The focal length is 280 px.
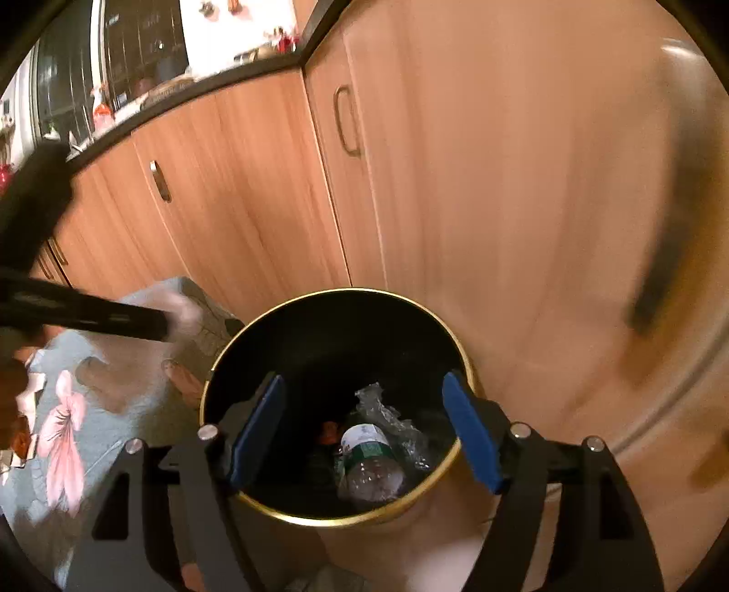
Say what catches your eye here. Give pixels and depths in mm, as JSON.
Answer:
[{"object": "small orange-red scrap", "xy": [330, 429], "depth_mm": 356}]

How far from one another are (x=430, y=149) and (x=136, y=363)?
347 mm

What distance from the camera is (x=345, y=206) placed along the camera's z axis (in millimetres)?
555

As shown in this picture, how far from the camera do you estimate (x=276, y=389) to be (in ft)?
0.323

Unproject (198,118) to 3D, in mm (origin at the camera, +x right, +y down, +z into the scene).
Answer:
(-363, -403, 426)

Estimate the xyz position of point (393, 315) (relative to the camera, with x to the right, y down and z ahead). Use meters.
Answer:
(0.030, 0.012, 0.312)

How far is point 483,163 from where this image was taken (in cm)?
14.1

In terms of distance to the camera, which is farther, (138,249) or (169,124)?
(138,249)

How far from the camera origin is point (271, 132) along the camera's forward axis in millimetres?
511

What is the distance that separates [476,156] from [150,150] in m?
0.666

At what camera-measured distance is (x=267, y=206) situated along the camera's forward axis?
0.611 meters

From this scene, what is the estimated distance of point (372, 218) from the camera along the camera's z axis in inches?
15.91

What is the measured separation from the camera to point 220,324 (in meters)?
0.410

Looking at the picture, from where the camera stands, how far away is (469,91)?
118mm

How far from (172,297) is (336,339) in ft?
0.767

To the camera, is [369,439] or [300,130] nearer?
[369,439]

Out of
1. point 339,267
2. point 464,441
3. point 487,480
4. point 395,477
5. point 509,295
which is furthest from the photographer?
point 339,267

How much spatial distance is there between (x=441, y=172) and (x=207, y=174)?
1.831ft
